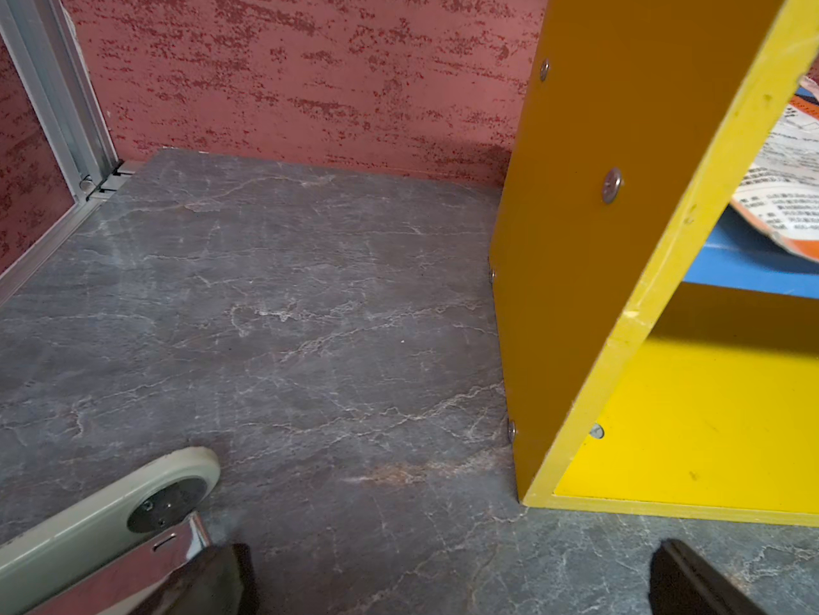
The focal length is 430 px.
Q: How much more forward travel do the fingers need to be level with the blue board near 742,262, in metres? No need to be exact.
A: ~0.05 m.
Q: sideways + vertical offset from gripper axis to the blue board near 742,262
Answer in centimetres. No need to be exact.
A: Right 8 cm, then up 5 cm.
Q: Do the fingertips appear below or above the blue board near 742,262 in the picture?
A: Below.
